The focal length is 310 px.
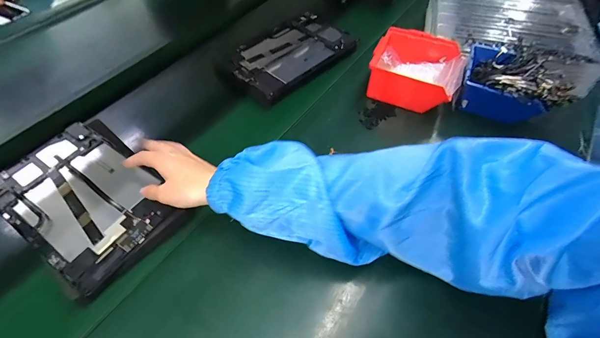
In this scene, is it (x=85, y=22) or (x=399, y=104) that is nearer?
(x=399, y=104)

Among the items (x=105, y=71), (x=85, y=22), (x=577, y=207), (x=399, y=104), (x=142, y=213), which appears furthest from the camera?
(x=105, y=71)

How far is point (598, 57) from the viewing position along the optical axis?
46.8 cm

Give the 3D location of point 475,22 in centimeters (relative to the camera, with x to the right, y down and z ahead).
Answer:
(30.5, -25.5, 54.6)

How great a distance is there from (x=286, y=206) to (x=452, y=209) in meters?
0.15

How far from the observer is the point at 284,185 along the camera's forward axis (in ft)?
1.01

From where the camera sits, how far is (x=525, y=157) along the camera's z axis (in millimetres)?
250

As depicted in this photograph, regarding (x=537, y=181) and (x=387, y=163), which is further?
(x=387, y=163)

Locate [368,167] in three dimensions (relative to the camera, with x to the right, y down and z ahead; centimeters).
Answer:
(6.7, -0.2, 30.3)

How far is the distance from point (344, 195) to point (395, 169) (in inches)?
2.12

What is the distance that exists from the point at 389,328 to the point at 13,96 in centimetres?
133.9

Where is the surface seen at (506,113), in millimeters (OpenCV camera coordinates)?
(312, -83, 472)

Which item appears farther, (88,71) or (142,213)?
(88,71)

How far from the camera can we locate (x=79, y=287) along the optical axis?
0.34 meters

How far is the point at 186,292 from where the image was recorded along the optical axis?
36.2cm

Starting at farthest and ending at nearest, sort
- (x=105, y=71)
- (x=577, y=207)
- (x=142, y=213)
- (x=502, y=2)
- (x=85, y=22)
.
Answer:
(x=105, y=71) → (x=85, y=22) → (x=502, y=2) → (x=142, y=213) → (x=577, y=207)

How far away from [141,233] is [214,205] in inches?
4.56

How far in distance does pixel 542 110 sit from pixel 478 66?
12.0 cm

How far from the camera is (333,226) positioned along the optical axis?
0.31 m

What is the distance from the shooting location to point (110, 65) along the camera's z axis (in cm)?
117.5

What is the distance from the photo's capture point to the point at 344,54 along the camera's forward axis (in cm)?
59.3

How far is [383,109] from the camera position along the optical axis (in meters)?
0.52

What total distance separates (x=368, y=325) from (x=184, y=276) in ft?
0.71
